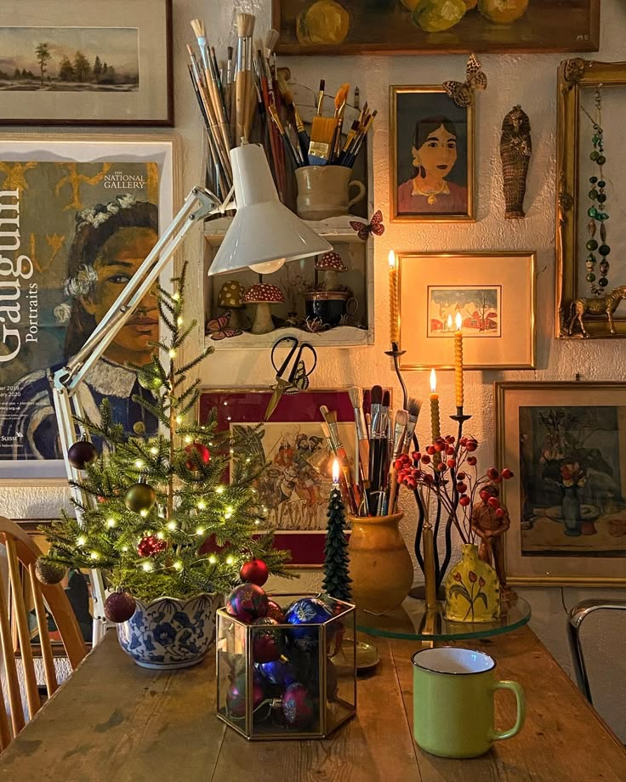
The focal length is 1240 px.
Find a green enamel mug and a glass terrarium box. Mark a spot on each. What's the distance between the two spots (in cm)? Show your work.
Green enamel mug: pixel (458, 702), depth: about 131.6 cm
Glass terrarium box: pixel (287, 670), depth: about 137.8 cm
Difference in the image plane: about 18.4 cm
Depth difference = 137.8 - 131.6 = 6.2 cm
Straight-line distance = sqrt(difference in the image plane^2 + depth difference^2) = sqrt(18.4^2 + 6.2^2) = 19.4 cm
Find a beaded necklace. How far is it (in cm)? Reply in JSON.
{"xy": [598, 208], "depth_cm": 193.4}
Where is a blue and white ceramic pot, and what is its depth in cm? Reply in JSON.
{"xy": [170, 631], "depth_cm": 155.5}
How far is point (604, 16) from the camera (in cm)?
192.3
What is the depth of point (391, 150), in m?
1.933
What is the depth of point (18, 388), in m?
1.960
